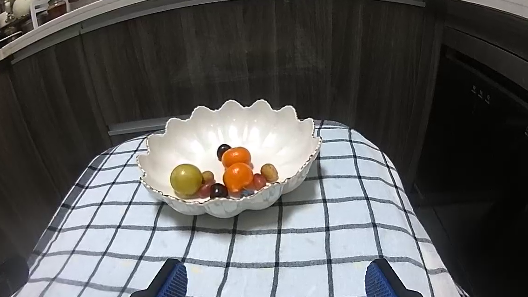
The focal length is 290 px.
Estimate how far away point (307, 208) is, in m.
0.398
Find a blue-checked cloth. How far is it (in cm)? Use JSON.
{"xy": [273, 259], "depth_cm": 33.4}
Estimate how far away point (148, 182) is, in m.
0.372
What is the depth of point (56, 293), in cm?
28.1
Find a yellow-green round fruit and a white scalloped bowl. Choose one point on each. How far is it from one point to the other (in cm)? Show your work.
Yellow-green round fruit: pixel (185, 180), depth ≈ 39.6 cm
White scalloped bowl: pixel (273, 138), depth ≈ 51.5 cm
Gap in the image plane ≈ 14.5 cm
Depth gap = 51.5 - 39.6 = 11.9 cm
Distance = sqrt(gap in the image plane^2 + depth gap^2) = sqrt(14.5^2 + 11.9^2) = 18.8 cm
